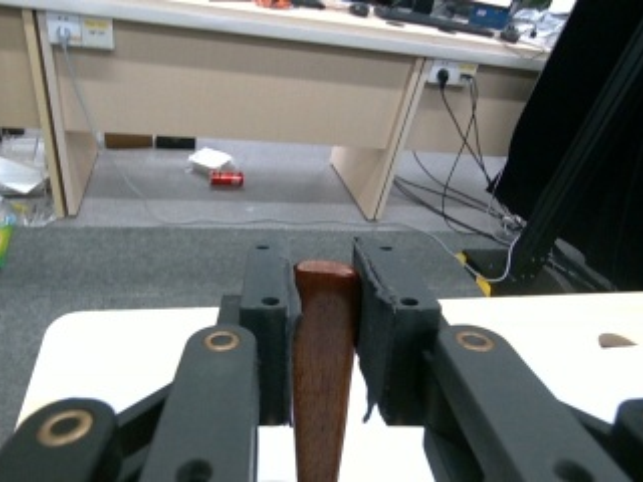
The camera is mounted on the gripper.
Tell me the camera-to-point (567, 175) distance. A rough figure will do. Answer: approx. 1.5 m
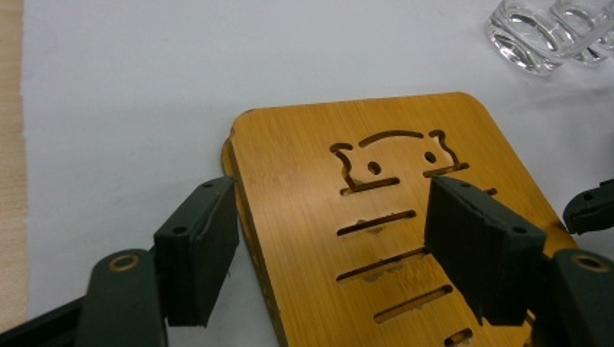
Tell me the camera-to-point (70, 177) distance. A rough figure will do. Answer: approx. 0.1 m
